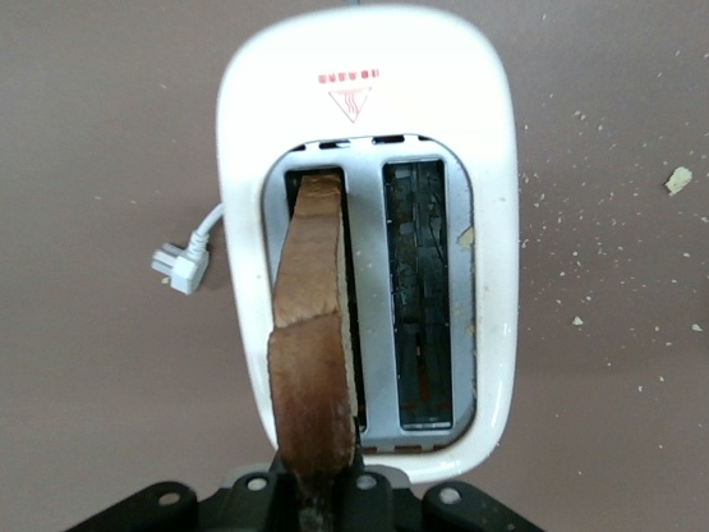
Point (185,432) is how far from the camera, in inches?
The depth is 17.4 in.
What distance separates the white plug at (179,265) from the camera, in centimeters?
Estimated at 36.7 cm.
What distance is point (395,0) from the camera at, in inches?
That's 12.9 in.
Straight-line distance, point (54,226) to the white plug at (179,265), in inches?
I'd say 4.7 in.
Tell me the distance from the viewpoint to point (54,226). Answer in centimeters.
Around 39.4 cm.
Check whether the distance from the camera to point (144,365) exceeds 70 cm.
Nope
